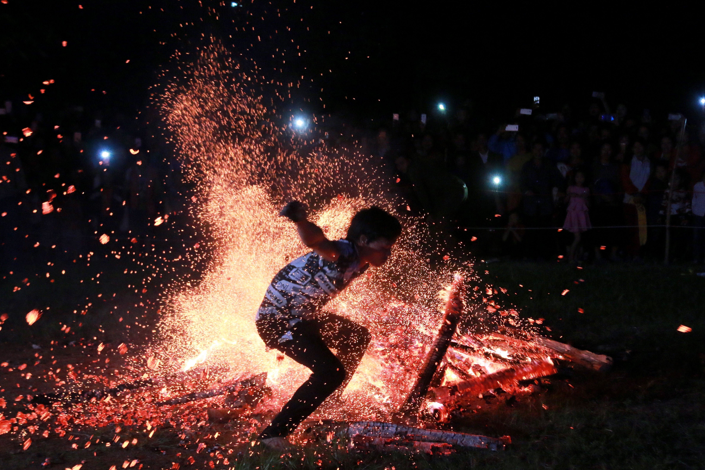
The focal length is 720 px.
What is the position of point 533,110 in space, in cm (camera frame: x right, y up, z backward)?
(325, 224, -1289)

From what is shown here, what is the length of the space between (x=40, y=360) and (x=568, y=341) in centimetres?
458

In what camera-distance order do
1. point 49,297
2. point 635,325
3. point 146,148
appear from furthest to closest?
1. point 146,148
2. point 49,297
3. point 635,325

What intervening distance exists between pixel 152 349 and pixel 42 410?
5.09ft

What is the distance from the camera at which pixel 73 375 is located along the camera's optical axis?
5.66 m

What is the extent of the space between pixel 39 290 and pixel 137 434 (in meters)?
4.59

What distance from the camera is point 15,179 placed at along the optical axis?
972 cm

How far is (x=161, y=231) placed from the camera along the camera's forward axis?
37.1ft

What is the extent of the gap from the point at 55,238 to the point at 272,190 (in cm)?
345

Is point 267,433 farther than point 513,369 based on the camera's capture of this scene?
No

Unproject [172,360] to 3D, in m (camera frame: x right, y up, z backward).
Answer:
(-1.50, -1.05, -5.98)

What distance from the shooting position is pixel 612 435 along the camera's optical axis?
430 cm

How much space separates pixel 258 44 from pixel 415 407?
10345 mm

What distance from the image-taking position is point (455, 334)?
19.4ft

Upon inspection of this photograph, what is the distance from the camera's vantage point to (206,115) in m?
12.7

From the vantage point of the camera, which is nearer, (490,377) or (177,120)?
(490,377)

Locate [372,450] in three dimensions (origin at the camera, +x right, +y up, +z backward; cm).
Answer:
(11, -124, -412)

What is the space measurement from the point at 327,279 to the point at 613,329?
3555 millimetres

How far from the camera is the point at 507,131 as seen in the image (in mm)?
10293

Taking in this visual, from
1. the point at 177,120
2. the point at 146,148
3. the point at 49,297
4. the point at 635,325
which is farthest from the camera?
the point at 177,120

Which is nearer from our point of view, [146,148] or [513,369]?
[513,369]

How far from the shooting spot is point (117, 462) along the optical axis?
13.4 ft

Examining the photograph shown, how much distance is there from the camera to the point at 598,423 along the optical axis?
14.8 feet
